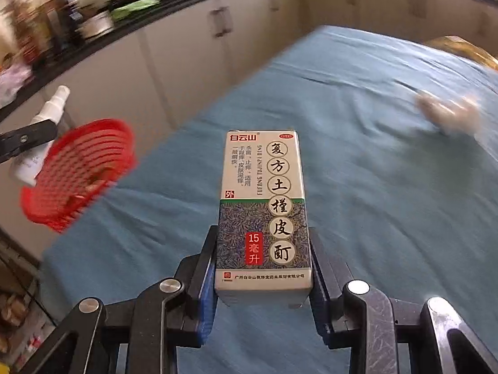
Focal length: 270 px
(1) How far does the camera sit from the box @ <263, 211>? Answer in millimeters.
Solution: 105
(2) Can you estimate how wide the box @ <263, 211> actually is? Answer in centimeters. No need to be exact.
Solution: 3
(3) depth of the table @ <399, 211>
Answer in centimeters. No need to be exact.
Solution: 22
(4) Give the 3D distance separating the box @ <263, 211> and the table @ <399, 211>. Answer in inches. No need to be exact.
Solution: 7
